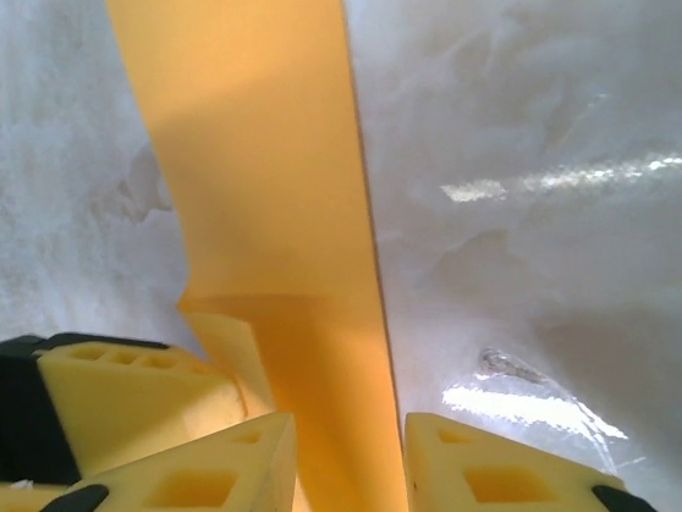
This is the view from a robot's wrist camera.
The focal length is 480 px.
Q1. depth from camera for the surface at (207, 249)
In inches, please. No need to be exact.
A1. around 7 inches

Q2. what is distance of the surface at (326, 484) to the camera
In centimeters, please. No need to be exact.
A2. around 16 centimeters

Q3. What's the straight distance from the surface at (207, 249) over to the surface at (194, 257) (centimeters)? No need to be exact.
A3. around 1 centimeter

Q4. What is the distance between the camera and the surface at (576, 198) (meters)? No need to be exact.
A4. around 0.09 meters

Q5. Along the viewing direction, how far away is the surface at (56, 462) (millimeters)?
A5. around 139 millimeters

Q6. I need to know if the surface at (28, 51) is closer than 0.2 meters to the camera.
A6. no

